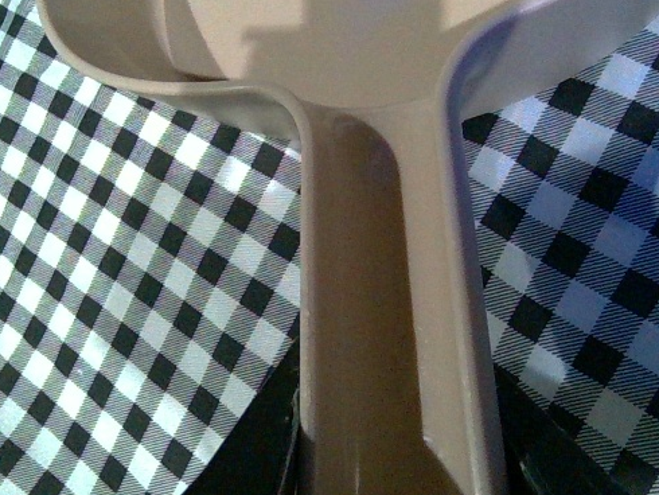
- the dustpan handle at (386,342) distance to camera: 90 mm
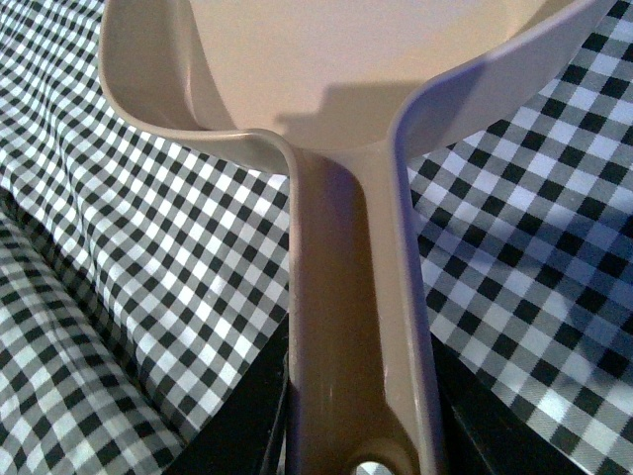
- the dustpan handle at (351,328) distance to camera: 88 mm
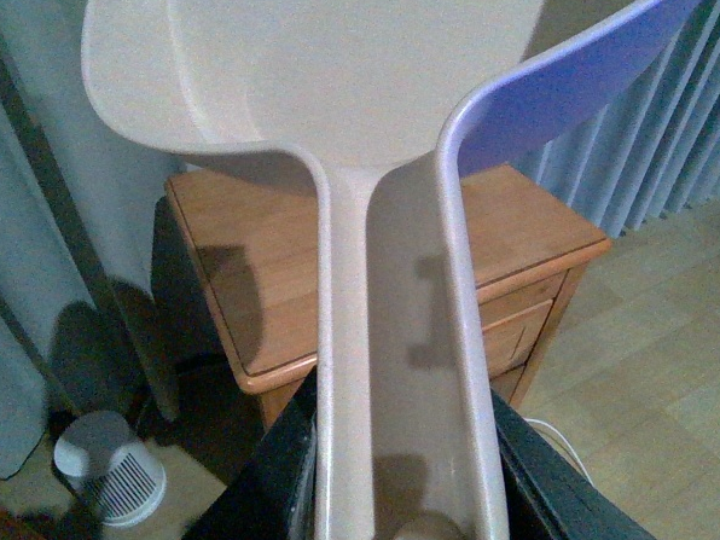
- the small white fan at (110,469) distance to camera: 754 mm
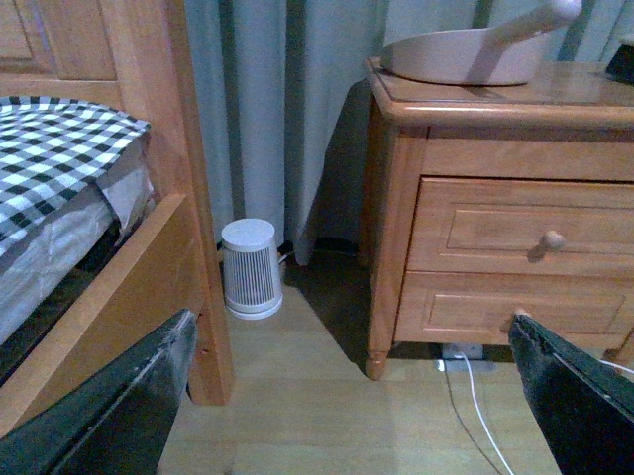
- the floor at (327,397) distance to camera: 698 mm
